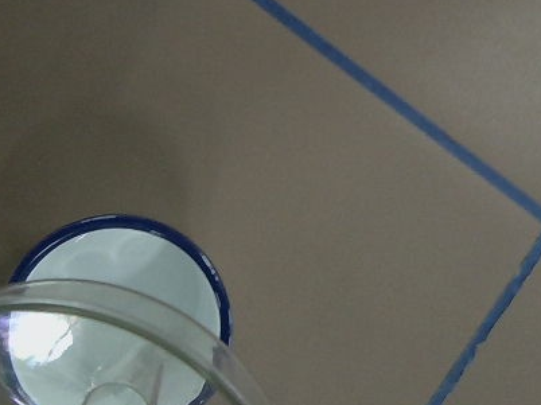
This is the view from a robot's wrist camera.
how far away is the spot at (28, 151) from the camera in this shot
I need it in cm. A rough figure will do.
Depth: 38 centimeters.
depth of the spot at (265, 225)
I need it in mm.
That's 412 millimeters.
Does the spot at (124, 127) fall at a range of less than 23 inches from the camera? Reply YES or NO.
YES.
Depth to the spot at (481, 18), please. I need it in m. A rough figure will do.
It's 0.44 meters away.
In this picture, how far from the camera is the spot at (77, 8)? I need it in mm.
385 millimeters or so.
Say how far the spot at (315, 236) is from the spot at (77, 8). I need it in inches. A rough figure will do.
Approximately 8 inches.
